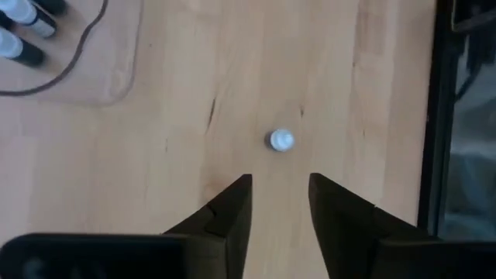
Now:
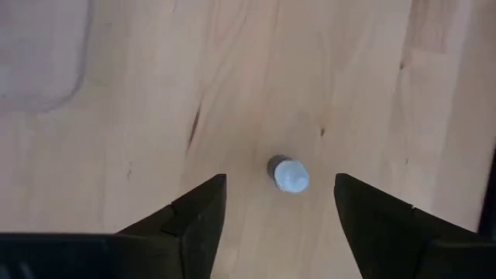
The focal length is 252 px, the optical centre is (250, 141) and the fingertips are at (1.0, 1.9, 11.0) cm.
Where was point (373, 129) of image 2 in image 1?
[337, 110]
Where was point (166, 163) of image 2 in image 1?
[192, 141]
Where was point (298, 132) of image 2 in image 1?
[285, 113]
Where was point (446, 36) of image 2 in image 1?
[382, 43]
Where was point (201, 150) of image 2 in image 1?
[218, 131]
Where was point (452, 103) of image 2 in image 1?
[391, 90]
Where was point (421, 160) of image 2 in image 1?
[373, 132]
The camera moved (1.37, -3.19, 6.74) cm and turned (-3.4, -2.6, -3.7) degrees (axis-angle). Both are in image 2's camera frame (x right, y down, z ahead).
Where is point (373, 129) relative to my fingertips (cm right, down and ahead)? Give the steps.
Same point in image 1: (337, 110)
Lens distortion: small
With the camera's turn undone = (337, 110) rotated by (3.4, 2.6, 3.7) degrees = (353, 100)
Shift in y = 100 - 129 = -29 px
Pixels from centre = 100 - 141 = -41 px
Depth = (focal length * move down - pixels from centre * move ahead) / shift = (252 * (-3.19) - (-41) * 6.74) / (-29) = (-803.88 - (-276.34)) / (-29) = -527.54 / (-29) = 18.2 cm
Right of the camera = (x - centre x) * depth / focal length = (373 - 250) * 18.2 / 252 = 8.9 cm
Down from the camera = (y - centre y) * depth / focal length = (129 - 141) * 18.2 / 252 = -0.9 cm
Offset = (right, down, depth) - fingertips = (8.9, -0.9, 18.2) - (1.0, 1.9, 11.0) = (7.9, -2.8, 7.2) cm
Between the fingers? no
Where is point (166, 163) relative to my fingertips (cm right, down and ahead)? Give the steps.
Same point in image 1: (192, 141)
Lens distortion: small
With the camera's turn undone = (192, 141) rotated by (3.4, 2.6, 3.7) degrees = (204, 123)
Shift in y = 123 - 163 = -40 px
Pixels from centre = 123 - 141 = -18 px
Depth = (focal length * move down - pixels from centre * move ahead) / shift = (252 * (-3.19) - (-18) * 6.74) / (-40) = (-803.88 - (-121.32)) / (-40) = -682.56 / (-40) = 17.1 cm
Right of the camera = (x - centre x) * depth / focal length = (166 - 250) * 17.1 / 252 = -5.7 cm
Down from the camera = (y - centre y) * depth / focal length = (163 - 141) * 17.1 / 252 = 1.5 cm
Offset = (right, down, depth) - fingertips = (-5.7, 1.5, 17.1) - (1.0, 1.9, 11.0) = (-6.7, -0.4, 6.1) cm
Between the fingers? no
